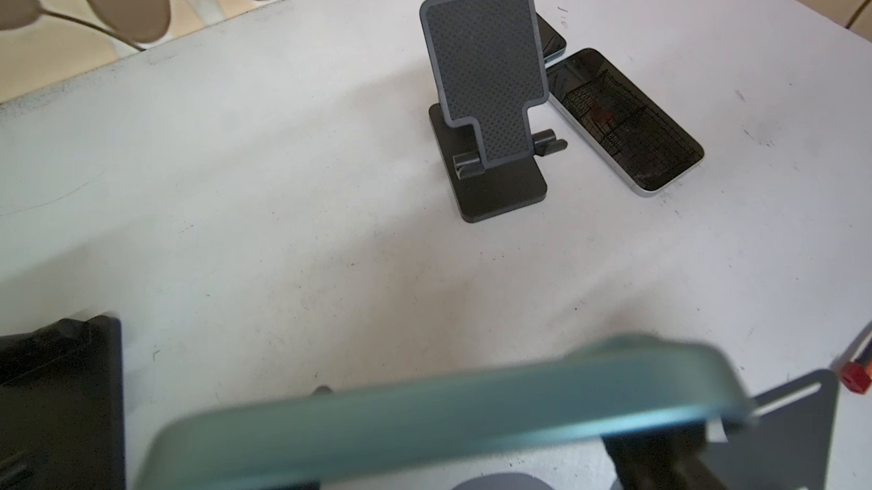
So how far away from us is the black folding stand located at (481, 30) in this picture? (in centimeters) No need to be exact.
21cm.
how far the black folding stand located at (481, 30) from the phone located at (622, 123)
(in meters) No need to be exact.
0.16m.
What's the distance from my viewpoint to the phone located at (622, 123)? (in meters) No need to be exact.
0.30m.
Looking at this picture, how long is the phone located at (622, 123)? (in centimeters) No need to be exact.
14cm.
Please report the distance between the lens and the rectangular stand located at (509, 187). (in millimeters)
273mm.
